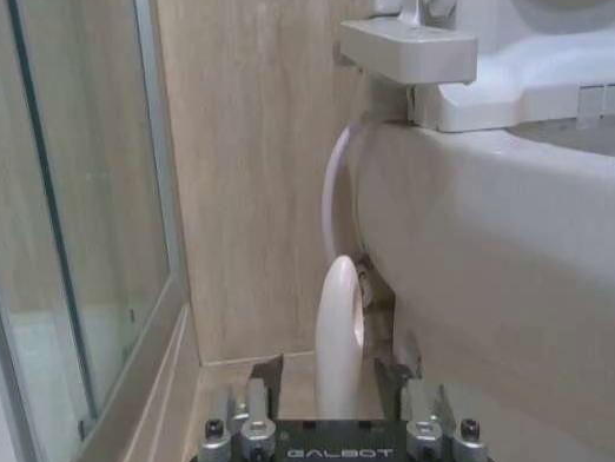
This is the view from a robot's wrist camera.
### which one closer to camera, the surface at (543, 140) or the surface at (30, 138)?
surface at (30, 138)

### i need the depth for the surface at (614, 19)
Use centimetres. Just the number.
47.4

### So how far is the surface at (8, 171) from the surface at (582, 142)? Use centimetres. Just the number.
62.2

### Is the surface at (212, 138) farther from the camera than the surface at (8, 171)? Return a boolean.
true

### Guess how far the surface at (582, 142) is from the lens. Use centimetres. Just the number.
46.5

